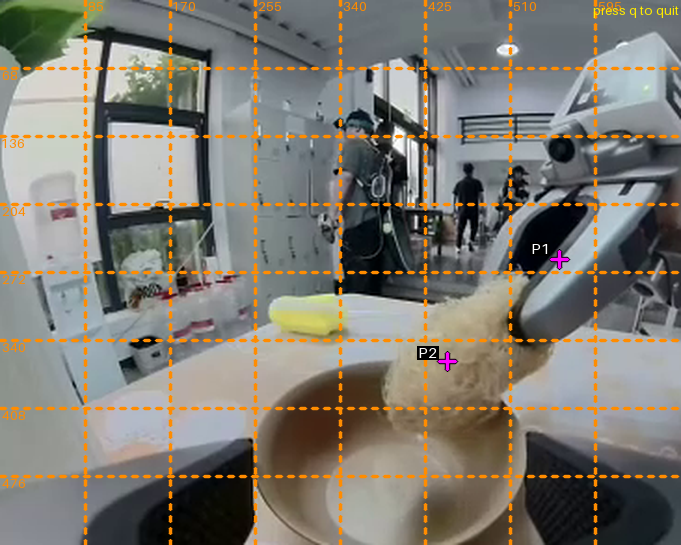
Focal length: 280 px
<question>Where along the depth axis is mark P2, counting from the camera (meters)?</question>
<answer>Depth: 0.10 m.</answer>
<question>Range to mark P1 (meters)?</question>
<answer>Roughly 0.11 m.</answer>
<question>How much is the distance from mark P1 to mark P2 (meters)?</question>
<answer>Roughly 0.07 m.</answer>
